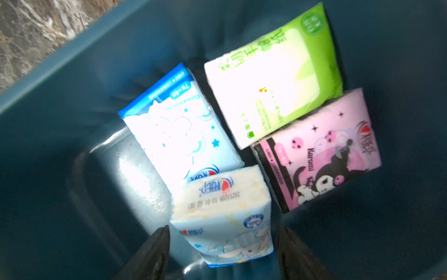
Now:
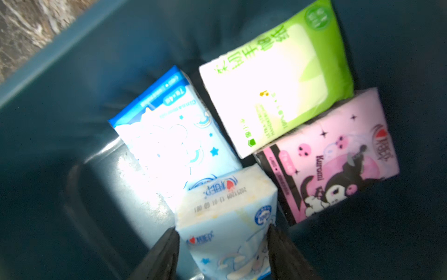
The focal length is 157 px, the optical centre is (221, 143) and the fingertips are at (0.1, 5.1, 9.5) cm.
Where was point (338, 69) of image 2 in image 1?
[329, 71]
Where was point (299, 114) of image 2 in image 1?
[294, 110]
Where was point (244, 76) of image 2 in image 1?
[245, 74]
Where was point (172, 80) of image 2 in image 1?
[178, 76]
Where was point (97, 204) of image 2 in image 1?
[101, 191]
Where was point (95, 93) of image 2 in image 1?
[105, 86]
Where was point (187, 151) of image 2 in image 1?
[190, 141]
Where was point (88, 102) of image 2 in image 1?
[98, 93]
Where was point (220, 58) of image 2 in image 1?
[224, 56]
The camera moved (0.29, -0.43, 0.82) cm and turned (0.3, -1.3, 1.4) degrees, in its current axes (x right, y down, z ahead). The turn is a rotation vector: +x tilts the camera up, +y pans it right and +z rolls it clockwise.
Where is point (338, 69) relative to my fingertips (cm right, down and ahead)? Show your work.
Same point in image 1: (329, 71)
Lens distortion: small
Corrected for the turn = (329, 71) rotated by (-0.3, 1.3, -1.4) degrees = (332, 68)
Parallax in x = 332 - 338 = -6 px, too small to triangulate
Depth by eye ≈ 7.9 cm
Right of the camera ≈ 5.9 cm
Down from the camera ≈ -3.4 cm
From the fingertips = (right, down, depth) - fingertips = (5.9, -3.4, 7.9) - (0.1, 5.1, 9.5) = (5.8, -8.5, -1.6) cm
Between the fingers? no
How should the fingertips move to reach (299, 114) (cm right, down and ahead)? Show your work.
Same point in image 1: (294, 110)
Lens distortion: small
Corrected for the turn = (294, 110) rotated by (-0.3, 1.3, -1.4) degrees = (297, 109)
Parallax in y = 109 - 114 = -5 px, too small to triangulate
Depth by eye ≈ 8.3 cm
Right of the camera = (x - centre x) · depth / focal length = (299 - 221) · 8.3 / 157 = 4.1 cm
Down from the camera = (y - centre y) · depth / focal length = (114 - 143) · 8.3 / 157 = -1.5 cm
From the fingertips = (right, down, depth) - fingertips = (4.1, -1.5, 8.3) - (0.1, 5.1, 9.5) = (4.0, -6.6, -1.2) cm
Between the fingers? no
